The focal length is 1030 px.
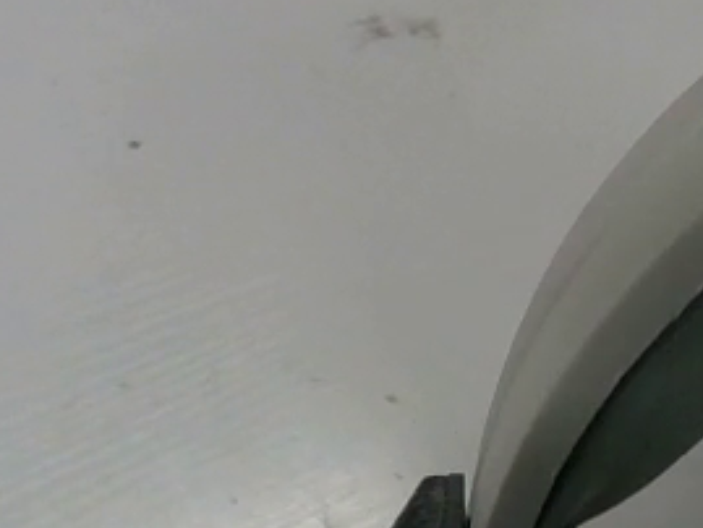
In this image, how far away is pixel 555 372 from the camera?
100mm

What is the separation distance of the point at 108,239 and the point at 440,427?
113mm

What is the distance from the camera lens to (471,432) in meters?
0.30

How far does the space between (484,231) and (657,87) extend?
0.07 metres

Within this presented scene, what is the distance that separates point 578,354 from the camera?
0.10 meters

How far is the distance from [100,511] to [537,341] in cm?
22.7

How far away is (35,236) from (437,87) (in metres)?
0.13

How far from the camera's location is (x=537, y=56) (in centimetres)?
32.6

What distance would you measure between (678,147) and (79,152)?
0.846 feet

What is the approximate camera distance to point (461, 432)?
11.82 inches

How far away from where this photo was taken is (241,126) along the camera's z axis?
329mm

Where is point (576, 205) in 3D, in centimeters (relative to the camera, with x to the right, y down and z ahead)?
(6.9, -1.8, 31.3)

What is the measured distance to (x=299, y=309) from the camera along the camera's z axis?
314 millimetres

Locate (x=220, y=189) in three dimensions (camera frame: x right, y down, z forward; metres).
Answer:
(-0.037, -0.021, 0.325)

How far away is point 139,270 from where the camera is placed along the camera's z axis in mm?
321

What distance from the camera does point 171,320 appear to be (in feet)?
1.04

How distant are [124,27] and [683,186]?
271 millimetres

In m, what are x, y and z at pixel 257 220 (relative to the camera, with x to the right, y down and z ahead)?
(-0.027, -0.012, 0.321)
